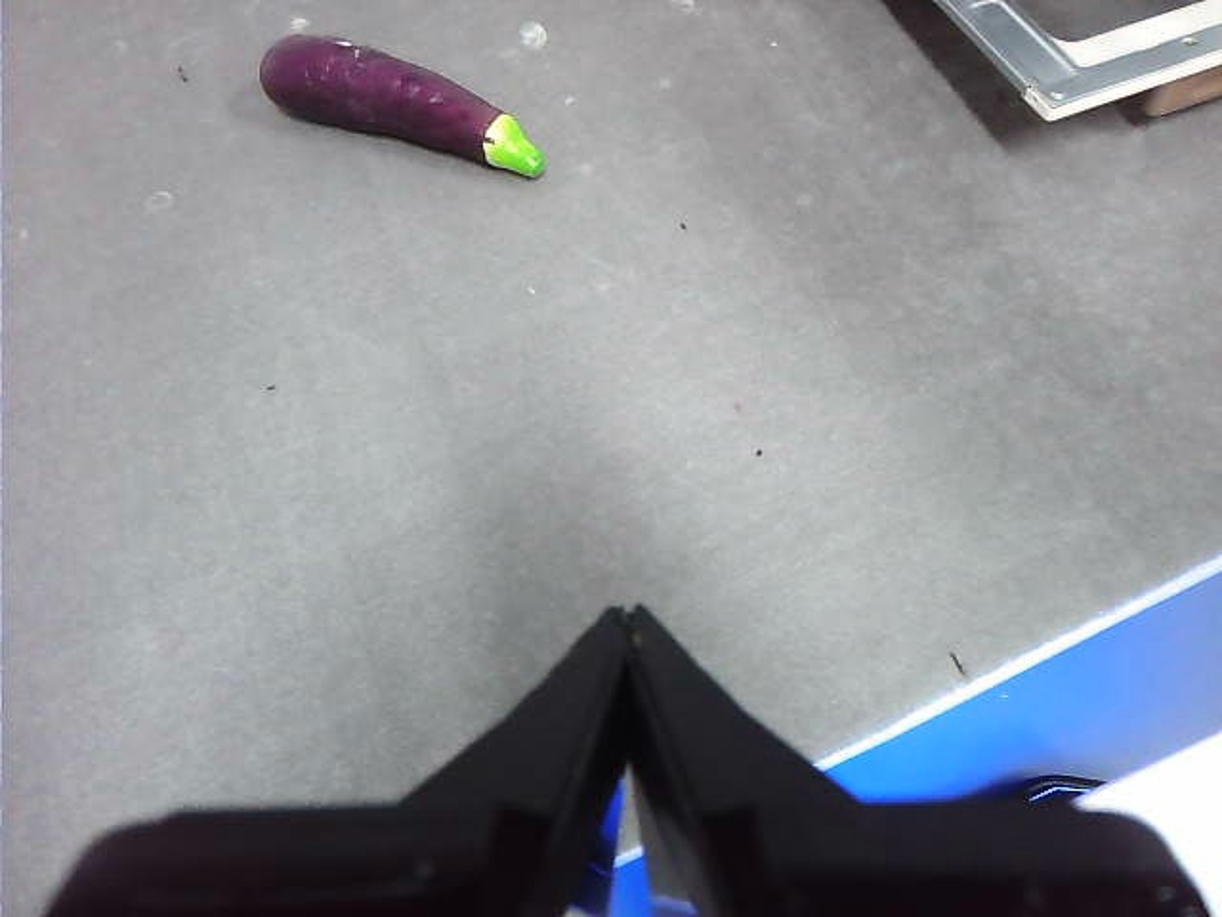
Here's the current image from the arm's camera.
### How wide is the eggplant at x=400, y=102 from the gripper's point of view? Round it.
Probably around 4 centimeters.

